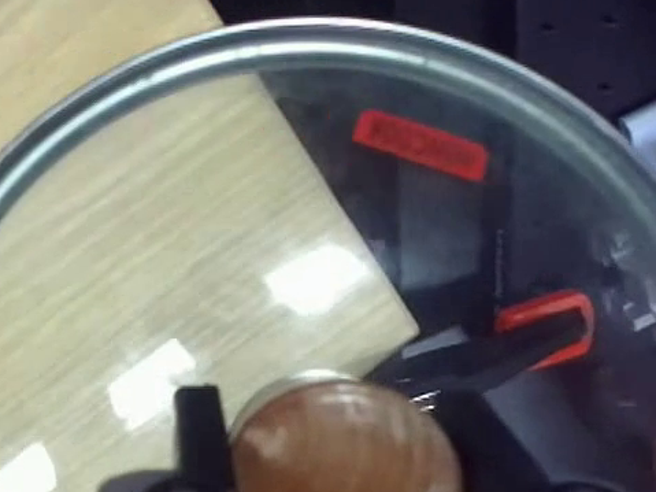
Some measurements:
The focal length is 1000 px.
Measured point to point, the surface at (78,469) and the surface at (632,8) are 10.6 inches apart.
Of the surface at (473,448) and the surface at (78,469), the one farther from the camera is the surface at (78,469).
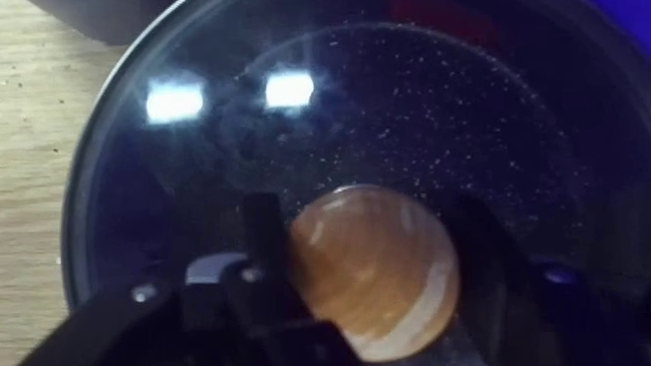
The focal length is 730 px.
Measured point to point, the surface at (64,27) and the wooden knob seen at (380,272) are 7.5 inches apart.
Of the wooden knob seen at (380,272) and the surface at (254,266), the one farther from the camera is the wooden knob seen at (380,272).
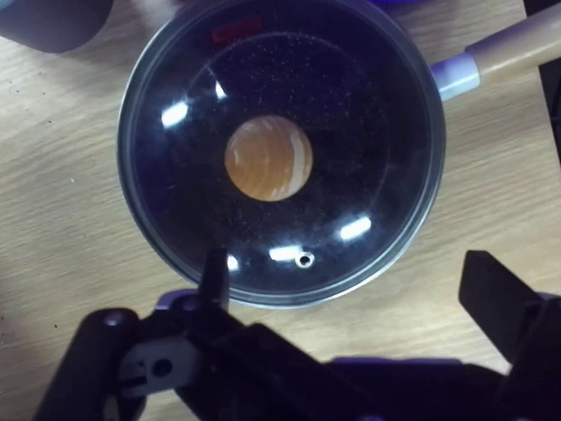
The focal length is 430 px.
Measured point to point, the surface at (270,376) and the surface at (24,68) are 12.2 inches apart.
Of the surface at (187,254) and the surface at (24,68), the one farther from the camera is the surface at (24,68).
